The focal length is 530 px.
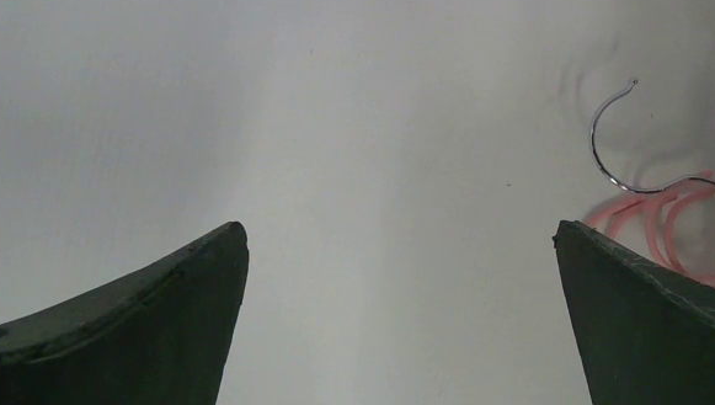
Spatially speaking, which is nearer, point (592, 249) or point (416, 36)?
point (592, 249)

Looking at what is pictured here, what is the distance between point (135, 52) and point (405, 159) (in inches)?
5.83

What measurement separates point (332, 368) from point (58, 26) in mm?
222

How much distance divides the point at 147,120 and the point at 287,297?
11.4 cm

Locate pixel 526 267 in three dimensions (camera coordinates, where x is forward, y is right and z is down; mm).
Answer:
(272, 88, 34)

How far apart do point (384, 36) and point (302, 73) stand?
4.8 centimetres

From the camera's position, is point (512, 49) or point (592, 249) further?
point (512, 49)

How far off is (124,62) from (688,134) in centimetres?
30.2

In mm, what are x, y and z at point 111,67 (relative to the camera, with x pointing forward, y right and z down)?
(276, -124, -69)

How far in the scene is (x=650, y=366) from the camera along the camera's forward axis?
91 mm

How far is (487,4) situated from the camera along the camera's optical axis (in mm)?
275

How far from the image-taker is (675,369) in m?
0.082

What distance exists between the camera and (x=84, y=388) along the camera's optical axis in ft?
0.260

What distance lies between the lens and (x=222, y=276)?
5.21 inches

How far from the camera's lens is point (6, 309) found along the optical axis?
0.273 meters

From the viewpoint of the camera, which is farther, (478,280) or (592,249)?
(478,280)

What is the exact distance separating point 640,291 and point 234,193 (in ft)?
0.702

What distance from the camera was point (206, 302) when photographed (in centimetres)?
12.2

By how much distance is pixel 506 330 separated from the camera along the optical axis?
0.271 m

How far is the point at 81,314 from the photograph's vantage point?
0.294ft

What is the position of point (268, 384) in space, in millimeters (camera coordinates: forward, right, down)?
(271, -43, 90)
